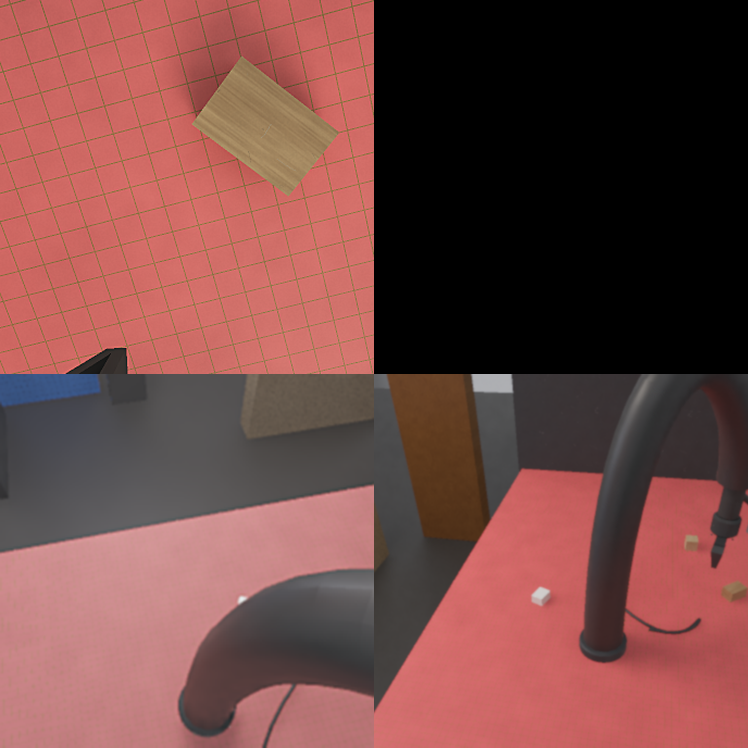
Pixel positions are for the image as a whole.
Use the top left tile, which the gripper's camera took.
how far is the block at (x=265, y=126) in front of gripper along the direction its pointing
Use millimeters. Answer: Around 56 millimeters forward.
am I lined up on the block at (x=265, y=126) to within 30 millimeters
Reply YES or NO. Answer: NO.
